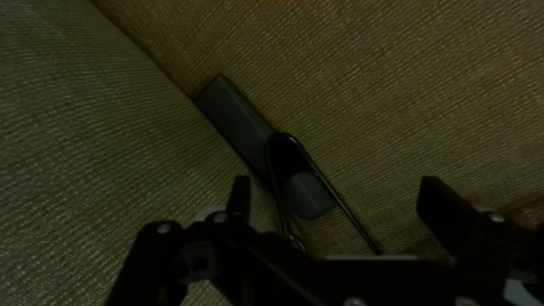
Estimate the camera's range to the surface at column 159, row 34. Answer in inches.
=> Around 12.5 inches.
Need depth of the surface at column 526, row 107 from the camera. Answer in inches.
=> Around 9.9 inches.
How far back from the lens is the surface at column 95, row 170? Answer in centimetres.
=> Around 19.8 centimetres.
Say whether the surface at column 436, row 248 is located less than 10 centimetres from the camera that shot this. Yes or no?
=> No.
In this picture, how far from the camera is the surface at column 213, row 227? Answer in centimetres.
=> Around 10.9 centimetres.
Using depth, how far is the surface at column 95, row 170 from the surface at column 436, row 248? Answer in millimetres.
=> Around 314 millimetres.
